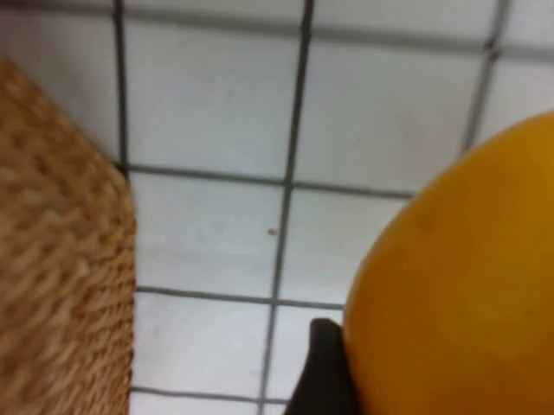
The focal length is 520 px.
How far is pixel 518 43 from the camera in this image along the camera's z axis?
0.141 metres

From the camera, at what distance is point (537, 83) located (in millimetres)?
145

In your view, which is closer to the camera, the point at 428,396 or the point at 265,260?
the point at 428,396

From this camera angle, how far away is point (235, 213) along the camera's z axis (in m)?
0.165

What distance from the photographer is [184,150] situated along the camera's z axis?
0.156 m

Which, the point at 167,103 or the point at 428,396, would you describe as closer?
the point at 428,396

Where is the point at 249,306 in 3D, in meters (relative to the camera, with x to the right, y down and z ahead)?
(-0.007, 0.033, 0.184)

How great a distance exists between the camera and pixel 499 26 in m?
0.139

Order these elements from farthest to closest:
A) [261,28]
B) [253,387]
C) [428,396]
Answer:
1. [253,387]
2. [261,28]
3. [428,396]

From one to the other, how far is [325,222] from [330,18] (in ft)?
0.199

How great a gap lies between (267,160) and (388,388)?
81 millimetres

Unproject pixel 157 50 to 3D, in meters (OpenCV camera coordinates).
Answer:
(-0.031, -0.045, 0.144)

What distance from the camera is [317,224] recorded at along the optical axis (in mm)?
165

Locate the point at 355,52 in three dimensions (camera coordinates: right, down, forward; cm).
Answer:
(2.3, -4.4, 14.2)

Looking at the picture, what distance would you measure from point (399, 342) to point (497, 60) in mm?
91

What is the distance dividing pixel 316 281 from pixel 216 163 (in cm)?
5.2

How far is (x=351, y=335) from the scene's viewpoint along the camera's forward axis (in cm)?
10.4

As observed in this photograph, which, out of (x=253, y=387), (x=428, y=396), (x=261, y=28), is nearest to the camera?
(x=428, y=396)

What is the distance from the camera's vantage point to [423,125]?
15.0cm

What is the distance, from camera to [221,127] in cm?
15.2

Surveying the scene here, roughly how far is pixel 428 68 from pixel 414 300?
76 millimetres

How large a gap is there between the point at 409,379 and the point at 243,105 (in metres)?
0.089
